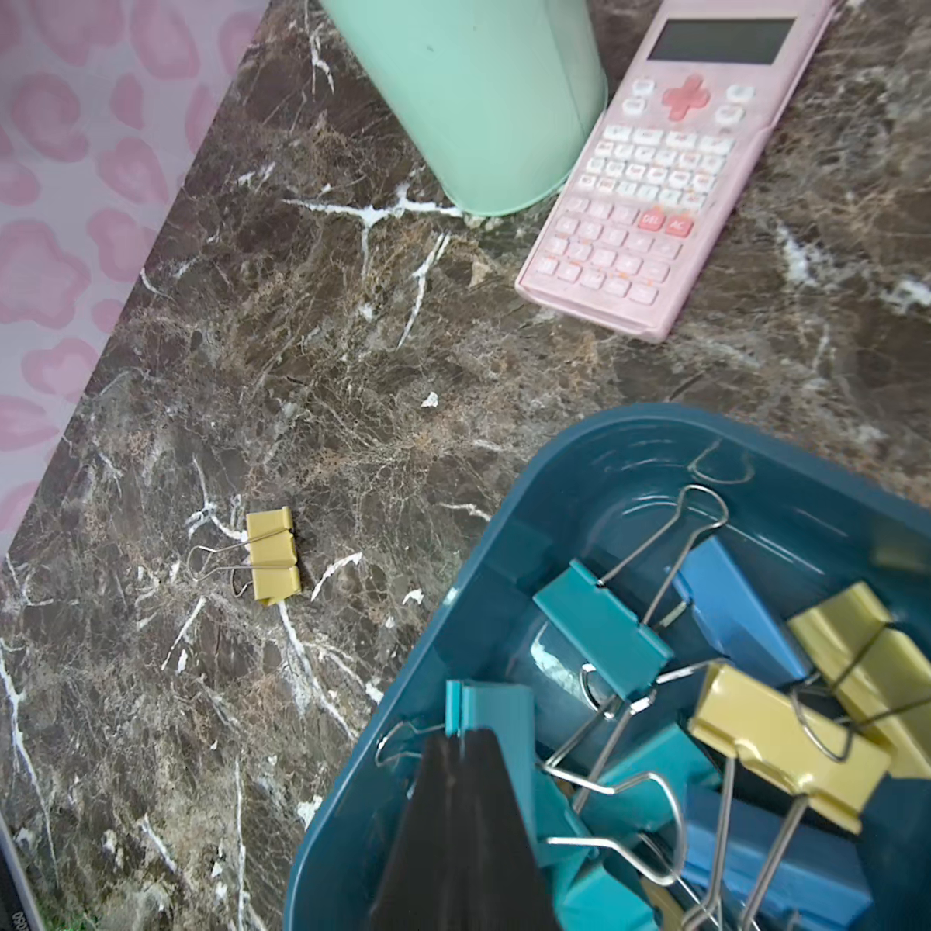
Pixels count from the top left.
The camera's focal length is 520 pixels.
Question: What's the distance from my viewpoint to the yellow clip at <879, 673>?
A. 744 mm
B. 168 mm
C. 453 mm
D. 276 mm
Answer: B

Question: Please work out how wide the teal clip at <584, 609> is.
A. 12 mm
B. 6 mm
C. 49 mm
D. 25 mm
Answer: D

